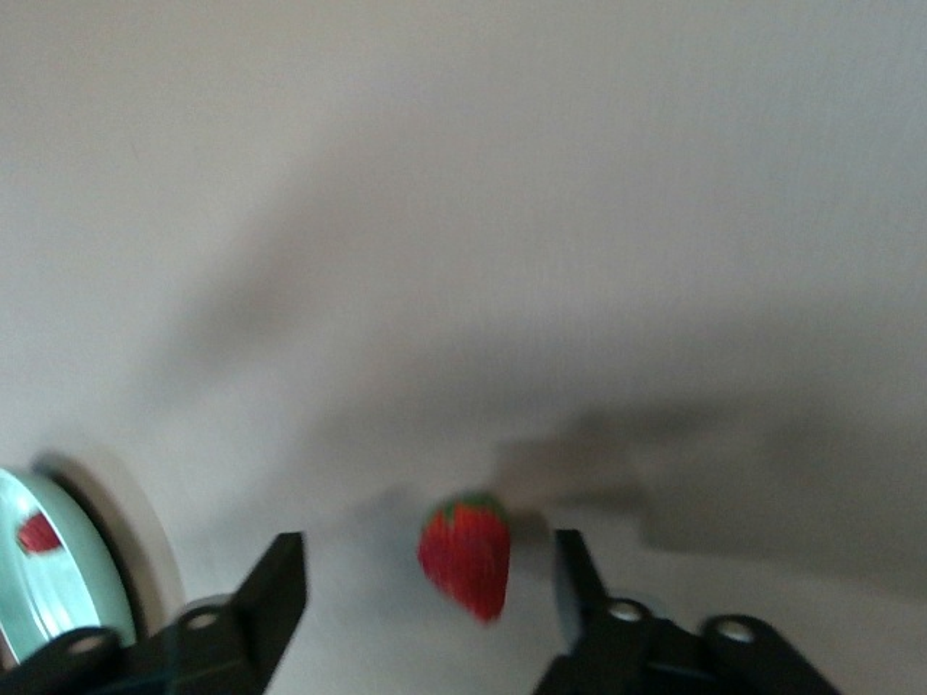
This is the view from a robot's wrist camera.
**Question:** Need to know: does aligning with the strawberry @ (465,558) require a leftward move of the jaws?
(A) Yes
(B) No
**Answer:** B

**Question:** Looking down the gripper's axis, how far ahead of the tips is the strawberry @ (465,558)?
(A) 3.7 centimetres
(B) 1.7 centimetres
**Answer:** B

